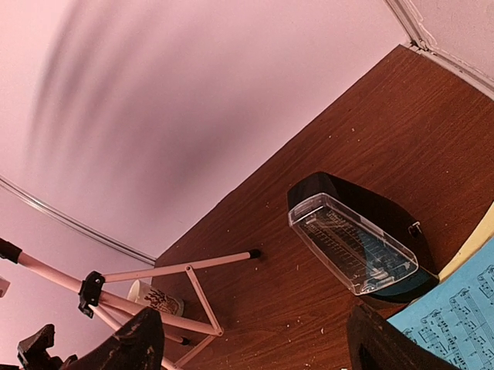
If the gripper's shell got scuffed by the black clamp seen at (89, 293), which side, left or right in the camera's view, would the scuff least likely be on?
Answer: Right.
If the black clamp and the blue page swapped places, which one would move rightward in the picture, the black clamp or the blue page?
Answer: The black clamp.
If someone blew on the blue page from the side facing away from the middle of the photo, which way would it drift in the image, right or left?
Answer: Left.
